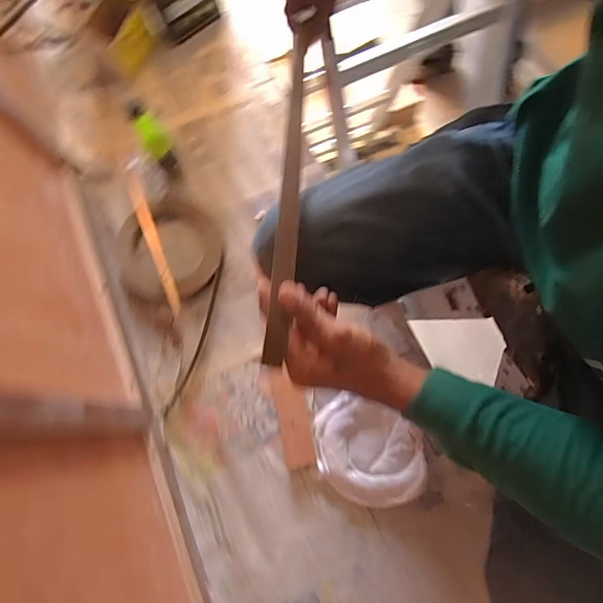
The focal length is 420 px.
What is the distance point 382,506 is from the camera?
26.90 inches

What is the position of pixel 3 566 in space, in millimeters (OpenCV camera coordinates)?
(-258, 230, 373)

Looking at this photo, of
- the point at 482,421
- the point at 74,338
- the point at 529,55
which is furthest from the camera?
the point at 529,55

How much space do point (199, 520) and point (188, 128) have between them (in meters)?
0.783

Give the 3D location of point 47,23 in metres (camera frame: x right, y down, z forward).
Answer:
(-0.579, -0.636, 1.002)

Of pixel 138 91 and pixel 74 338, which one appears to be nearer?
pixel 74 338

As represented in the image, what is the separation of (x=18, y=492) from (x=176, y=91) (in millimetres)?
880

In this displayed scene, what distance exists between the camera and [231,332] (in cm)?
80.3

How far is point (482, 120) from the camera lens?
46.9cm

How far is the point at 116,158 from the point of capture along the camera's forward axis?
3.069 feet

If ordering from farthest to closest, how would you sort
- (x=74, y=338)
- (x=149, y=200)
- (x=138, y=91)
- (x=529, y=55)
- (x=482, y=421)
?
(x=529, y=55)
(x=138, y=91)
(x=149, y=200)
(x=74, y=338)
(x=482, y=421)

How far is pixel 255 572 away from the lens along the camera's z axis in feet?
2.198

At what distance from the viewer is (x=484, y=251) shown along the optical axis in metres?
0.447

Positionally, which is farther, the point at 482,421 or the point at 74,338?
the point at 74,338

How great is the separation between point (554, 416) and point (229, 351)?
56.1 centimetres

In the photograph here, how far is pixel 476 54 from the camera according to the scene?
1588 mm

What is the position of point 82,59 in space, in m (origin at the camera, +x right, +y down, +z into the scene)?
(-0.497, -0.553, 0.995)

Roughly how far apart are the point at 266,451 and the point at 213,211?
48.9 cm

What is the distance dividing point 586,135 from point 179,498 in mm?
733

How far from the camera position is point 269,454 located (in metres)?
0.732

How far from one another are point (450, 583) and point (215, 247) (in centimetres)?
71.4

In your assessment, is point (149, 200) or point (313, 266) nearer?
point (313, 266)

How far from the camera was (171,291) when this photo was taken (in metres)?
0.811
